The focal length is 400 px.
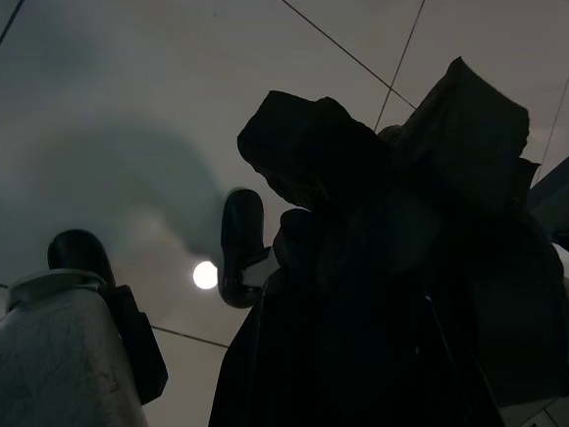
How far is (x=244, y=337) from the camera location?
87mm

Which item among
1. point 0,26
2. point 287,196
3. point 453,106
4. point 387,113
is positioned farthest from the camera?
point 387,113

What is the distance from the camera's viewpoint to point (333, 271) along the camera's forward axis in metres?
0.083

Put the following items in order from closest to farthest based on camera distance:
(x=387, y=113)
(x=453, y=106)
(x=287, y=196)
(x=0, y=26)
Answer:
1. (x=453, y=106)
2. (x=287, y=196)
3. (x=0, y=26)
4. (x=387, y=113)

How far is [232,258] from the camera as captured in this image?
2.068 ft

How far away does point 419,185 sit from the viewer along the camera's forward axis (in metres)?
0.078

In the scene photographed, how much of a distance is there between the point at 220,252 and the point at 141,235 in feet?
0.423

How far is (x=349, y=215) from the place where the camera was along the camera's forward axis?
0.087 metres

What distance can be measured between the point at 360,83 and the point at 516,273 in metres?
0.743

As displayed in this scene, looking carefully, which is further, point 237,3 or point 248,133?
point 237,3

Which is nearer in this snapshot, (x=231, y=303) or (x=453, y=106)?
(x=453, y=106)

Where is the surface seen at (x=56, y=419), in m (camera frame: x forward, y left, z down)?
(0.132, 0.075, 0.068)

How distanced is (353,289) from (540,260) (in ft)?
0.139

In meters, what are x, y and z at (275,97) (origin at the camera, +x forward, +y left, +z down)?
(0.102, 0.002, -0.029)

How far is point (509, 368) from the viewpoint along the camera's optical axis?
8.3 cm

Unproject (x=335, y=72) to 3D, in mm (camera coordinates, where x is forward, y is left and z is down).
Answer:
(746, -94, -263)

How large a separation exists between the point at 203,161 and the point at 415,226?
597 millimetres

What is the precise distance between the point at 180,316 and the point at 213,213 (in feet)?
0.568

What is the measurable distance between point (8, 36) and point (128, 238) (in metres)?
0.302

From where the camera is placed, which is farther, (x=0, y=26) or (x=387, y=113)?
(x=387, y=113)

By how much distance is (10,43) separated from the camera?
53.6 centimetres

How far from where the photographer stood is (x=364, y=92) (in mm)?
782

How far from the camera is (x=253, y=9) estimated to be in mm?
671
